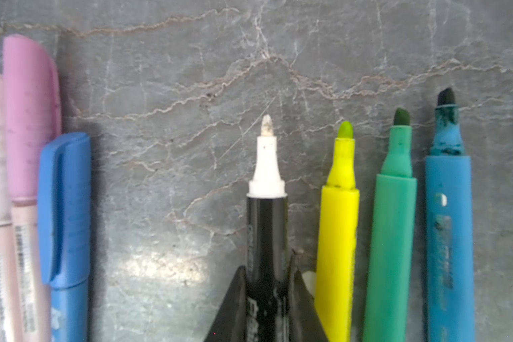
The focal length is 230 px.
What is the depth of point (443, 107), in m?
0.09
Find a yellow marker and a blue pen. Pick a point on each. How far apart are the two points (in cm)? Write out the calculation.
Yellow marker: pixel (340, 193), depth ≈ 8.9 cm
Blue pen: pixel (65, 158), depth ≈ 8.8 cm
Offset in the image plane ≈ 10.7 cm
Depth offset = 8.9 - 8.8 = 0.1 cm
Straight-line distance = sqrt(offset in the image plane^2 + depth offset^2) = sqrt(10.7^2 + 0.1^2) = 10.7 cm
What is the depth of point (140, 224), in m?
0.10
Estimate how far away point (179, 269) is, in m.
0.10
